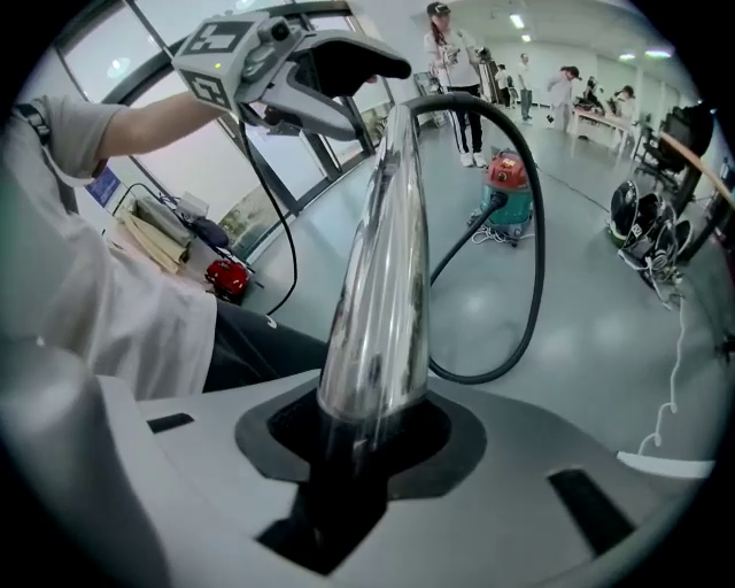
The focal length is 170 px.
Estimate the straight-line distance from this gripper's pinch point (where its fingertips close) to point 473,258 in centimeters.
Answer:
105.7

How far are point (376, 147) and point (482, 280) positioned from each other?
2.866 metres

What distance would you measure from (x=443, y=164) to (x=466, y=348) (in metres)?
1.883

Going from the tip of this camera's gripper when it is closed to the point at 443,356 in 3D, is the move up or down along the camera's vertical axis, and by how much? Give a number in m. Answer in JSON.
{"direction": "down", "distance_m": 0.267}

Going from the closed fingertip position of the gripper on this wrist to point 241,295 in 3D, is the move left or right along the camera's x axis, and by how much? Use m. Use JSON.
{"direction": "left", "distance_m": 1.373}

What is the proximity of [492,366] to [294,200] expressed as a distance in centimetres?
259.8

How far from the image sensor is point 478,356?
0.663 metres

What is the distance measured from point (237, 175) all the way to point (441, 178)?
87.06 inches

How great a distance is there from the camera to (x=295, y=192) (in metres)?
2.101

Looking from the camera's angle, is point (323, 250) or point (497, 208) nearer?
point (497, 208)

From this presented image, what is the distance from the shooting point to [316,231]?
1773 millimetres

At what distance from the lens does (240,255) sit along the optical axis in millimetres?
1992

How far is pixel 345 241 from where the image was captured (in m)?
1.469

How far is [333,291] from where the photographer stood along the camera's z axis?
3.981 ft

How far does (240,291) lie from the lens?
153.0 cm

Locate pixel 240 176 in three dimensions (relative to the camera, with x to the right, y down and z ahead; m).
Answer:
(-1.398, -1.283, 1.560)

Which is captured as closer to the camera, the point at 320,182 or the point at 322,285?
the point at 322,285

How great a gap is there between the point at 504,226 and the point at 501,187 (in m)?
0.251

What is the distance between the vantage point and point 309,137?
5.884 ft

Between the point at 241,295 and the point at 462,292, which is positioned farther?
the point at 241,295

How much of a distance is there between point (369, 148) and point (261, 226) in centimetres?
208.5

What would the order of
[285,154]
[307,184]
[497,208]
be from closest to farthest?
[497,208], [285,154], [307,184]

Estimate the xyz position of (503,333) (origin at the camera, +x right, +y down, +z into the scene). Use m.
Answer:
(0.652, 0.213, 0.657)

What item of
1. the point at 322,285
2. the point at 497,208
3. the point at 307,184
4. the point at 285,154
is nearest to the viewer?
the point at 497,208

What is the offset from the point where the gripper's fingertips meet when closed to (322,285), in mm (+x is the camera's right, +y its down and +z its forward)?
(-293, -68, 1187)

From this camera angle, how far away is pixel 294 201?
2125mm

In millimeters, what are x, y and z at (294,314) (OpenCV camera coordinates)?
(-509, 202, 1260)
